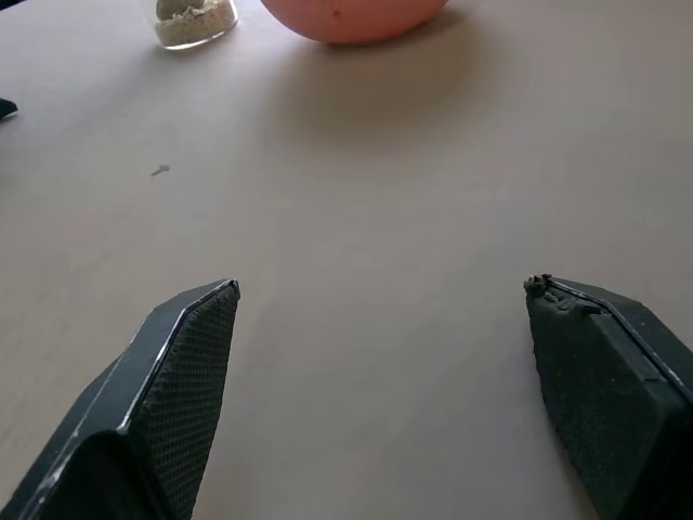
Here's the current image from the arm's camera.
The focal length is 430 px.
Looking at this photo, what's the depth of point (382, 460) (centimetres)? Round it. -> 9 centimetres
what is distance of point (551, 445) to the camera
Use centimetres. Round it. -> 9 centimetres
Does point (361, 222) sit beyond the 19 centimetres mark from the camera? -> No
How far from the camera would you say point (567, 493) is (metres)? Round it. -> 0.08 metres
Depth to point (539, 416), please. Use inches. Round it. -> 4 inches
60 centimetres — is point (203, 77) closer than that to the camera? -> Yes
